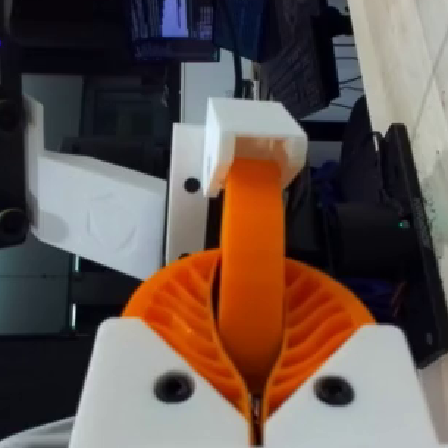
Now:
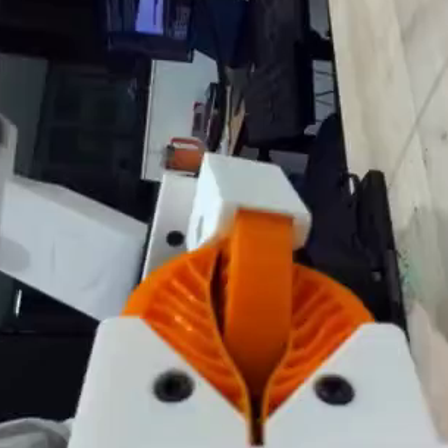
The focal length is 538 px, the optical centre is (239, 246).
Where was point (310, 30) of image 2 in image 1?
[328, 6]
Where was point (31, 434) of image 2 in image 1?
hidden
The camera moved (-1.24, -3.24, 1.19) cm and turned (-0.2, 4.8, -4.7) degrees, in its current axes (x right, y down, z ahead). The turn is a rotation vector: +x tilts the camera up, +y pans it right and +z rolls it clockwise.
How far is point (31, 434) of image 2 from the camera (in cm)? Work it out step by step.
Match in image 1: hidden, so can't triangulate
Estimated depth ≈ 105.0 cm
